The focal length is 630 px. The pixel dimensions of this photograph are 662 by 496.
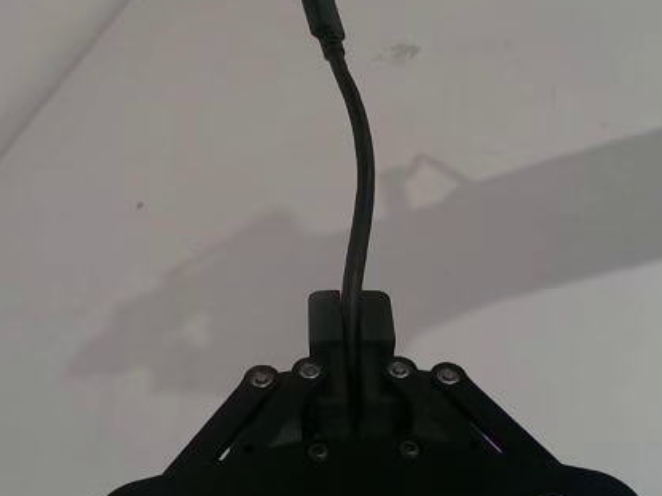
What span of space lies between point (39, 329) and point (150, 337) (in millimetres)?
83

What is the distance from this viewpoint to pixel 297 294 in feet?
1.205

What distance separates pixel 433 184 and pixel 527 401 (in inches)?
6.15

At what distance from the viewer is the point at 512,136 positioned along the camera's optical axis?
40.9 centimetres

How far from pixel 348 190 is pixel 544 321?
15.4 cm

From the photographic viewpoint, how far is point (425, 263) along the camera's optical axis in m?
0.361

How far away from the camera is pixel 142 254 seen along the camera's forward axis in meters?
0.420

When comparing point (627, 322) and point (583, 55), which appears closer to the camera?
point (627, 322)

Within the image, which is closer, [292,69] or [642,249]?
[642,249]

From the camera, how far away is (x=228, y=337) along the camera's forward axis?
0.359m

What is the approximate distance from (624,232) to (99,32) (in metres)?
0.528

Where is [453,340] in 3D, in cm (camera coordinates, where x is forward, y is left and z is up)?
(32.4, -6.4, -4.8)

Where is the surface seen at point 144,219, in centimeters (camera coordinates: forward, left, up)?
(44.2, 13.1, 2.0)

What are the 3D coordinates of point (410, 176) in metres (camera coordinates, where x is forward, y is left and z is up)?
(0.407, -0.051, 0.046)

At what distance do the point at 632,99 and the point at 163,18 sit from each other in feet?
1.374

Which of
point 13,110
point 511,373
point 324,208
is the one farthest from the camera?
point 13,110

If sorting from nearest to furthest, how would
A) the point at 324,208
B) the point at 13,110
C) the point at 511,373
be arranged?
the point at 511,373 → the point at 324,208 → the point at 13,110

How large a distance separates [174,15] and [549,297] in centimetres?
44.7

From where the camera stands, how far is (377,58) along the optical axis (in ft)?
1.605

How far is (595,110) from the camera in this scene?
40.7 centimetres

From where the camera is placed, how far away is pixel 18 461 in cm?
34.3

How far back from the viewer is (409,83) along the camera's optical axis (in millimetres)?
463
